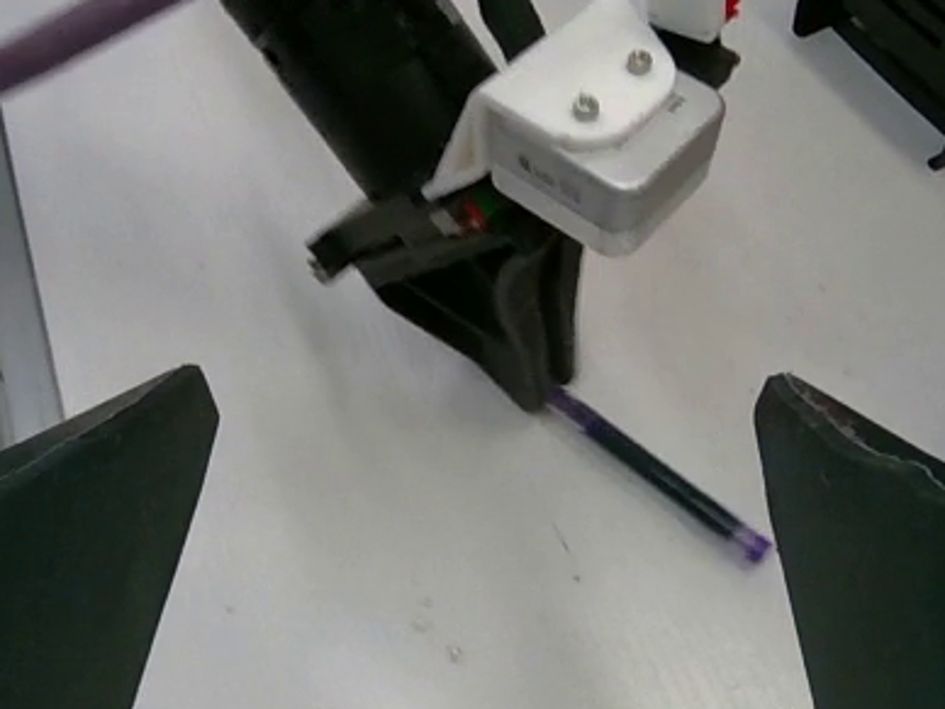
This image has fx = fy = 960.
[request] To come at the pen located at 680,490 from its side facing away from the gripper, should you approach it from its left or right, in the camera's view?
[reply] right
[request] Were the pen located at 680,490 exchanged with an item placed at the very middle of the picture, in which direction, right or left, would the pen located at 680,490 be carried?
[reply] left
